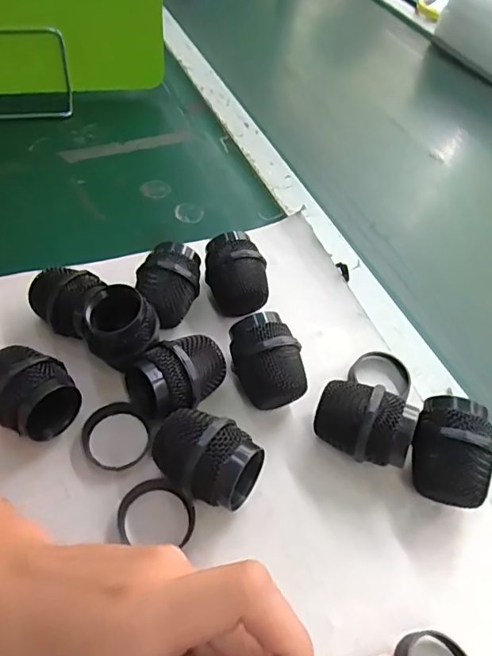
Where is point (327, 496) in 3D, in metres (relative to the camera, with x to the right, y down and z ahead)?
(0.051, 0.106, 0.330)

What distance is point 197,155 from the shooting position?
1.744 ft

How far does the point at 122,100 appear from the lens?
58.2 centimetres

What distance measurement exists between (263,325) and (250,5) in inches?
34.47

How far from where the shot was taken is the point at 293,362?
33.7 cm

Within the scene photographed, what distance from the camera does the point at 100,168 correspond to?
502 millimetres

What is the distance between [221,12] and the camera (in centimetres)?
92.1

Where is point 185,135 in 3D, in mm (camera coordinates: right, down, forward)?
(-69, -220, 552)

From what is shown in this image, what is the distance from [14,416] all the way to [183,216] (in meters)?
0.249

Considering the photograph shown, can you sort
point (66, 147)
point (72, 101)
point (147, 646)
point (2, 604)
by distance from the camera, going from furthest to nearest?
1. point (72, 101)
2. point (66, 147)
3. point (2, 604)
4. point (147, 646)

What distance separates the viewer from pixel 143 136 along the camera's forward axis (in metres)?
0.548

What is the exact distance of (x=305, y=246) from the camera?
1.456 ft

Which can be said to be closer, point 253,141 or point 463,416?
point 463,416

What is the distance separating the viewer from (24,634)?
7.34 inches

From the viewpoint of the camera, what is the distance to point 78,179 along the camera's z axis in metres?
0.486

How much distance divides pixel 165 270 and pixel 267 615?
0.246m

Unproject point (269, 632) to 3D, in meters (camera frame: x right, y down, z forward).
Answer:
(0.007, 0.095, 0.167)

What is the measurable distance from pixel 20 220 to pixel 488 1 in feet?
2.284

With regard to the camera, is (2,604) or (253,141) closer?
(2,604)

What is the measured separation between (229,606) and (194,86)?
611 mm

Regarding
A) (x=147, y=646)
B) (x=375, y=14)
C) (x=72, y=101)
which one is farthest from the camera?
(x=375, y=14)

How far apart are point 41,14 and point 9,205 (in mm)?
177

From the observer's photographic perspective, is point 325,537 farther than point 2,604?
Yes
